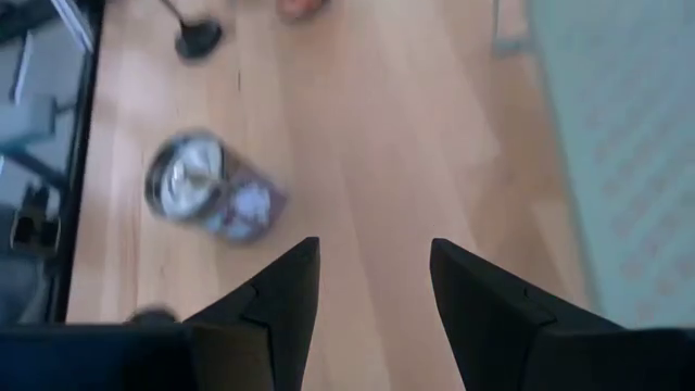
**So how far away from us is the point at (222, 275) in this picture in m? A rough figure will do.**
0.33 metres

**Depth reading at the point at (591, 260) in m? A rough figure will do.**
0.13 metres

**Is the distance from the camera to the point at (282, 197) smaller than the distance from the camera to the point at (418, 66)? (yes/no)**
yes

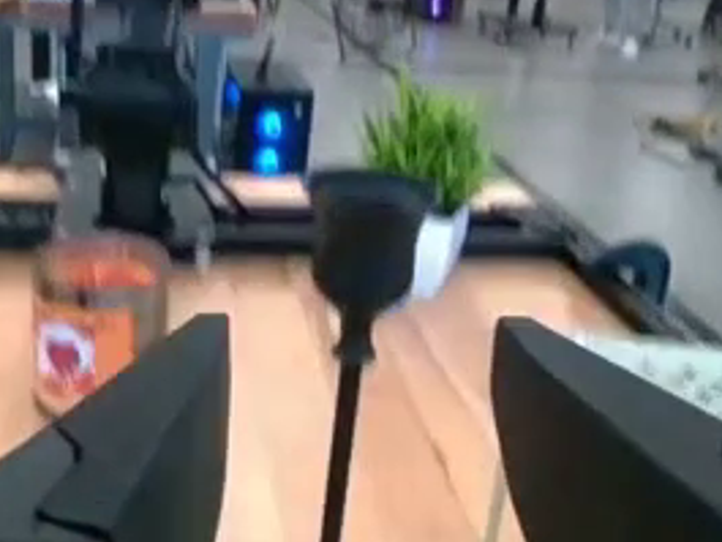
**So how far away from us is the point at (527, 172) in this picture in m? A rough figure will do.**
3.83 metres

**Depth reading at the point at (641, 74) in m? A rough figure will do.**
5.30 metres

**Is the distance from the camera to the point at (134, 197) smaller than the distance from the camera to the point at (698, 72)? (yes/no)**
yes

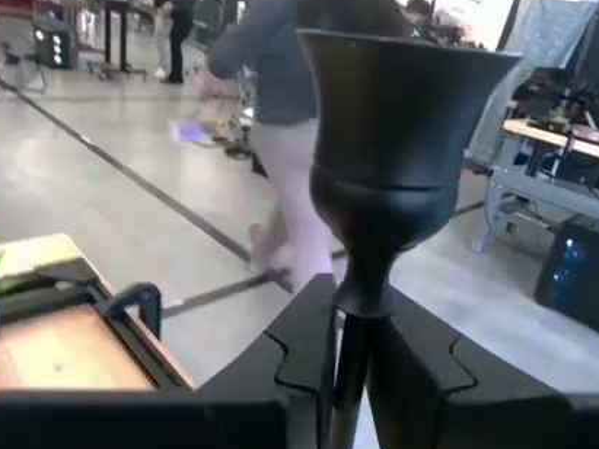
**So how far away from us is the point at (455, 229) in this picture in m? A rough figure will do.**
3.22 metres

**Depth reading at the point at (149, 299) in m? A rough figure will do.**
0.59 metres

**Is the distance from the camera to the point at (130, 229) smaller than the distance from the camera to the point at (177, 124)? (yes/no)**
yes

